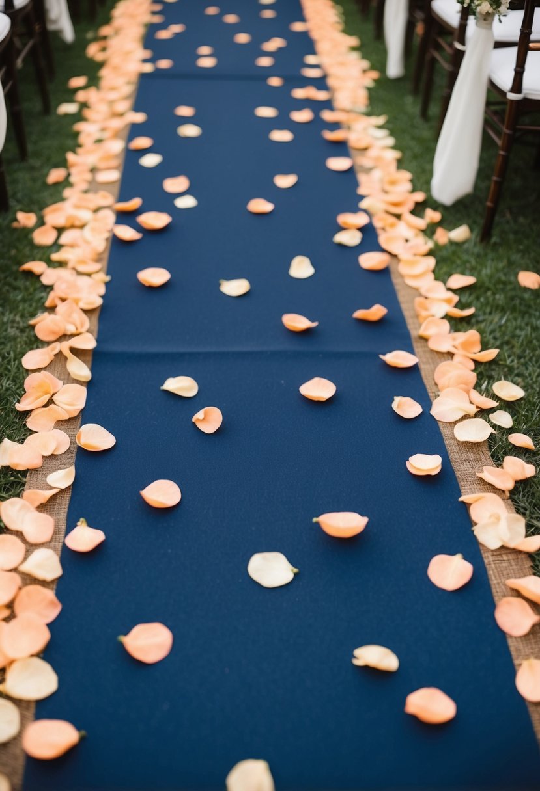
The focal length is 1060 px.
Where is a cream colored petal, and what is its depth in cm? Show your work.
Location: (271, 570)
Edge pixels: (248, 564), (296, 574)
Size in pixels = √((296 - 248)² + (574 - 564)²) = 49 px
Real size ≈ 6.3 cm
Distance from the camera = focal length × real size / size in pixels = 1060 × 6.3 / 49 = 136.3 cm
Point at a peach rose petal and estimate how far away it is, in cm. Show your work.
Location: (49, 739)
Edge pixels: (22, 743), (83, 733)
Size in pixels = √((83 - 22)² + (743 - 733)²) = 62 px
Real size ≈ 7.1 cm
Distance from the camera = focal length × real size / size in pixels = 1060 × 7.1 / 62 = 121.4 cm
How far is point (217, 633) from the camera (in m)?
1.311
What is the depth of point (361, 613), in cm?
133.3
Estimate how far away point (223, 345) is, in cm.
168.7
